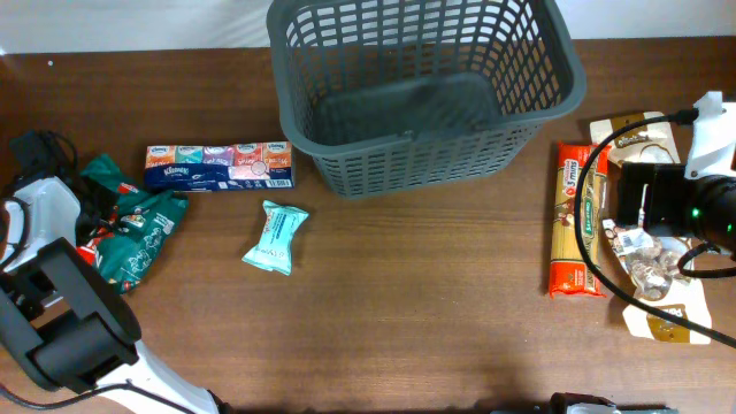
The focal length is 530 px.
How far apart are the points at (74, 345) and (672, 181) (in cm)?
57.7
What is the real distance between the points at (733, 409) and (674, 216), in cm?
17.8
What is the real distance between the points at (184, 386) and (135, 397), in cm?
9.1
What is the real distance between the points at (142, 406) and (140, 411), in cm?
1.0
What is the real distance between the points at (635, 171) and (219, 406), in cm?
58.2
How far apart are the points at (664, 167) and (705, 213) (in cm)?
7.0
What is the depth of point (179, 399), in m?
0.615
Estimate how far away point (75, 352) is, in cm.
49.3
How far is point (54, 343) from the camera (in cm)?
49.2
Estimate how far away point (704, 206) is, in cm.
44.1
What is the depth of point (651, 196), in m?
0.488
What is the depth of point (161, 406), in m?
0.597
